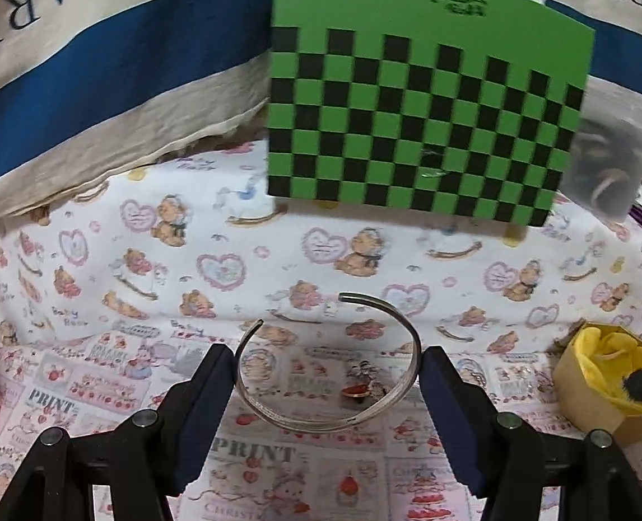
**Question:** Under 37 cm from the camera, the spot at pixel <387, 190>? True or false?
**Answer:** true

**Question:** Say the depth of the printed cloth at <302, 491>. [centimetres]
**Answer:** About 16.8 cm from the camera.

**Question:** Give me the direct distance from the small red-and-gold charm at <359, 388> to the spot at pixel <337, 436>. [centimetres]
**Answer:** I get 4.8 cm.

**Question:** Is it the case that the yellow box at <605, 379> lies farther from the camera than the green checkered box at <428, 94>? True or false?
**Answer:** true

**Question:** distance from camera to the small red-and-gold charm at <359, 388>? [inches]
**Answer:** It's roughly 9.7 in from the lens.

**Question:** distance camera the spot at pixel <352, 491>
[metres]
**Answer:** Estimated at 0.171 m.

